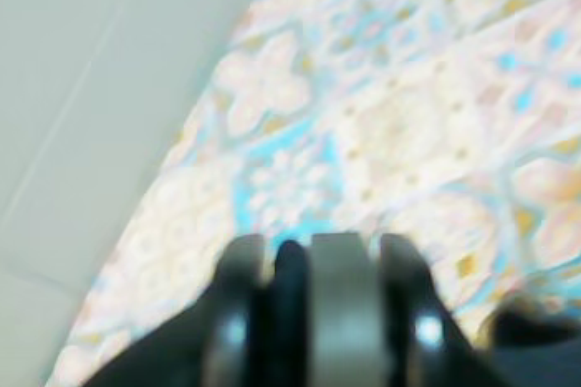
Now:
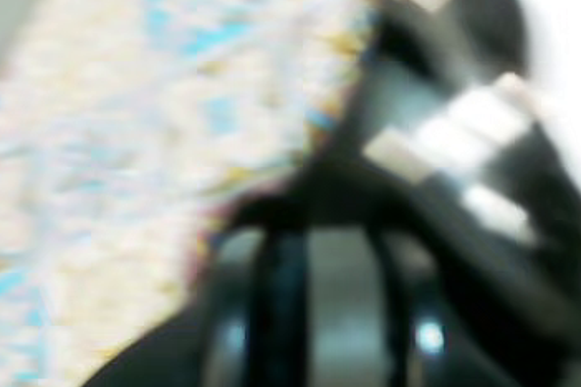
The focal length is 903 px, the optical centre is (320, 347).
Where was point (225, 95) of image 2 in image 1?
hidden
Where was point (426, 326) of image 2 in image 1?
on the gripper
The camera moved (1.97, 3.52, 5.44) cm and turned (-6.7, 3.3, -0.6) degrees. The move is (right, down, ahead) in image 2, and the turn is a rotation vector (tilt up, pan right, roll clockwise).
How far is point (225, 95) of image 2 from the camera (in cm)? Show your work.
Same point in image 1: hidden, so can't triangulate
Depth ≈ 49.8 cm
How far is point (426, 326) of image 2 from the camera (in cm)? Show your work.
Same point in image 1: it moves with the camera, so can't triangulate
Depth ≈ 9.6 cm
